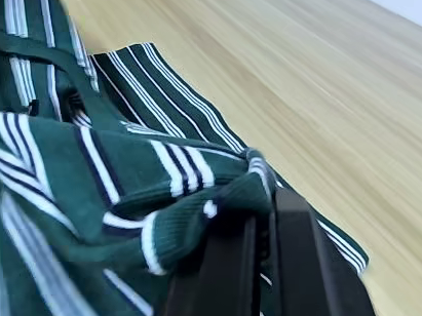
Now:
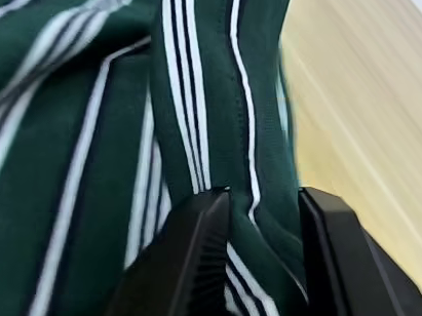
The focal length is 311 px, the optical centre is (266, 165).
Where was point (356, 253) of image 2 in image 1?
on the gripper
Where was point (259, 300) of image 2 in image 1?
out of view
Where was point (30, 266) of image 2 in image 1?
on the gripper
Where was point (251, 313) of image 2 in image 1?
out of view
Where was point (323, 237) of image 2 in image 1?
on the gripper
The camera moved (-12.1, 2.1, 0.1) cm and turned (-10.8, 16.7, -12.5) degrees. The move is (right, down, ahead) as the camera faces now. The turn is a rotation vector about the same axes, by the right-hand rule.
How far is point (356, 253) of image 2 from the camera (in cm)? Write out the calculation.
Same point in image 1: it moves with the camera, so can't triangulate
Depth: about 6.6 cm
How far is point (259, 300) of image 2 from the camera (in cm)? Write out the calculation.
Same point in image 1: out of view, so can't triangulate
Depth: about 8.4 cm
